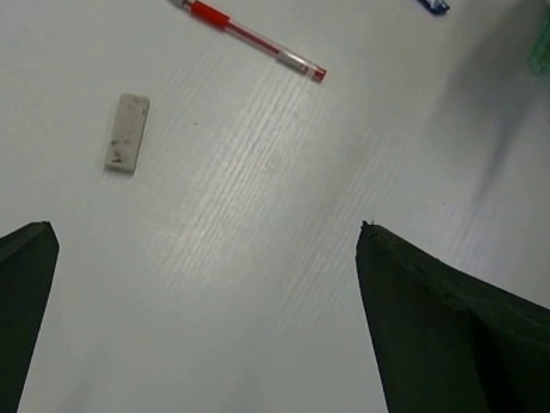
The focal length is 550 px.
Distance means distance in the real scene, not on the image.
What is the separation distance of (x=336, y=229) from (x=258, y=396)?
12.2cm

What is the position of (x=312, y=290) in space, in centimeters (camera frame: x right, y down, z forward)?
(2.4, 5.6, 37.8)

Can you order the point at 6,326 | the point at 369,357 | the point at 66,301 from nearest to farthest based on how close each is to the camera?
1. the point at 6,326
2. the point at 66,301
3. the point at 369,357

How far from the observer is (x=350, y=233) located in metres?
0.392

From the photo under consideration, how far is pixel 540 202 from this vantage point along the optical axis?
423 mm

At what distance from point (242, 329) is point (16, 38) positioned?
0.263m

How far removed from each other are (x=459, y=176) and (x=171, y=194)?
211mm

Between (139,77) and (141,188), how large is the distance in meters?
0.084

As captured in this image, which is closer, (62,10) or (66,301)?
(66,301)

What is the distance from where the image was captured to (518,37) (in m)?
0.455

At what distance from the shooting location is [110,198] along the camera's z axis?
0.367 meters

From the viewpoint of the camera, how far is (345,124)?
0.411 m

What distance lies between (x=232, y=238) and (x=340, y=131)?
11.3 cm

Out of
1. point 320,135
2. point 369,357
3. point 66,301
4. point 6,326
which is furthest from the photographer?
point 320,135

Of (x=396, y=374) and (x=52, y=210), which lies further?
(x=52, y=210)

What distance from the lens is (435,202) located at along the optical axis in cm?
40.8

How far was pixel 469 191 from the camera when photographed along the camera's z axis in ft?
1.362

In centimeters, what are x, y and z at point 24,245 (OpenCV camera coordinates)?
(-5.9, 0.9, 12.6)

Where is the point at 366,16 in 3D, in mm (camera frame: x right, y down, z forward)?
(73, -151, 435)

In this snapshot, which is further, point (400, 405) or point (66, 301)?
point (66, 301)

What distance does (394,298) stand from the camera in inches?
4.78

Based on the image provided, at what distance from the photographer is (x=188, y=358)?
0.354 metres

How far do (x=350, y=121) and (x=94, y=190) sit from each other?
0.627 ft
